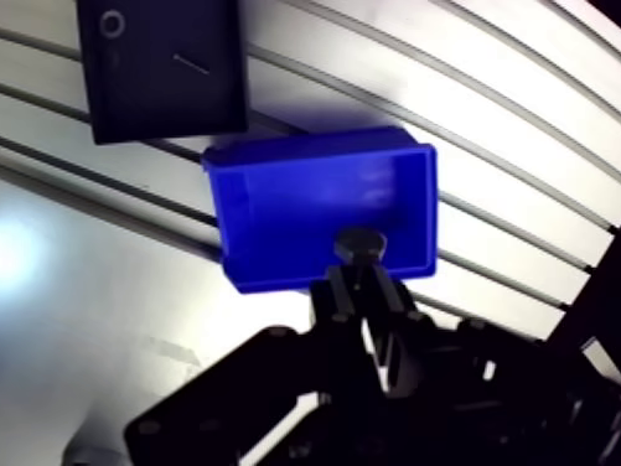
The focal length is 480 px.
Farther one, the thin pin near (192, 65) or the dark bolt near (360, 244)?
The thin pin
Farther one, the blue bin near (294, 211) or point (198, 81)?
The blue bin near (294, 211)
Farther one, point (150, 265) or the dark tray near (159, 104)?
Point (150, 265)
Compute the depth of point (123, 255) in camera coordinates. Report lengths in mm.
About 409 millimeters
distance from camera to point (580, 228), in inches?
About 16.7 inches
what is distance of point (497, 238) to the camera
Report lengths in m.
About 0.426 meters
